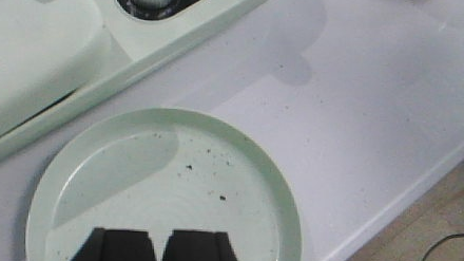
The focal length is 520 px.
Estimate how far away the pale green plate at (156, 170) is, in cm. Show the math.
Physical span ≈ 18.2 cm
Edge pixels: (36, 191), (299, 222)
Span in the image = √((299 − 36)² + (222 − 191)²) = 265 px
Depth = focal length × physical span ÷ span in the image = 520 × 18.2 ÷ 265 = 35.7 cm
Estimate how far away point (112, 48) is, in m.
0.349
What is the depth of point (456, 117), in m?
0.415
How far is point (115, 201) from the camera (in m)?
0.367
